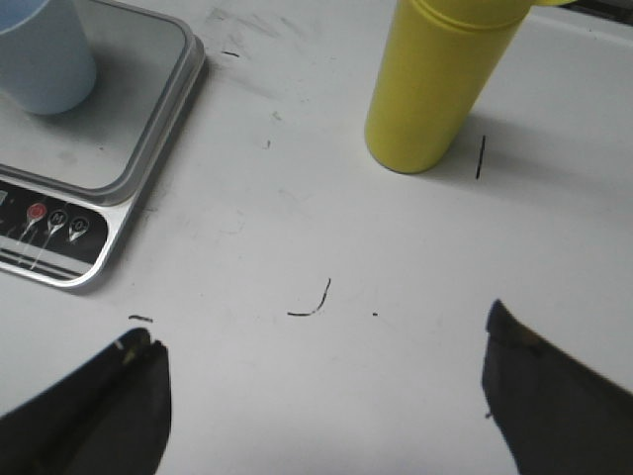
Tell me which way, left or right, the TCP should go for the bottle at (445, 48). right
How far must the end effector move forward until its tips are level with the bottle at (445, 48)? around 5.8 in
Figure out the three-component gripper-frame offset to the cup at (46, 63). left 6.0 in, up 2.3 in, forward 7.4 in
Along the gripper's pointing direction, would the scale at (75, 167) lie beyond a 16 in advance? nope
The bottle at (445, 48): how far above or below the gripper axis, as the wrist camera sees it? up 2.7 in
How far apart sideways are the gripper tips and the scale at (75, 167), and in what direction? left 6.0 in
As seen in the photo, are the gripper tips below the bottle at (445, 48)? yep
